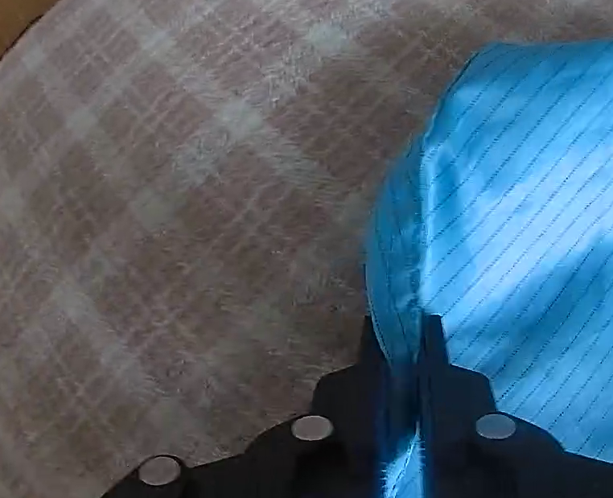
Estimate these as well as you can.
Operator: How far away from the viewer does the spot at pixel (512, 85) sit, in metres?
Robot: 0.130 m
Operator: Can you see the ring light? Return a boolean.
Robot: false
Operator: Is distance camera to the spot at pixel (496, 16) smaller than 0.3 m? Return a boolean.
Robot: true
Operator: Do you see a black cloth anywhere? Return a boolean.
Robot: false
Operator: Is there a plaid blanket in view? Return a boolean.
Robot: true
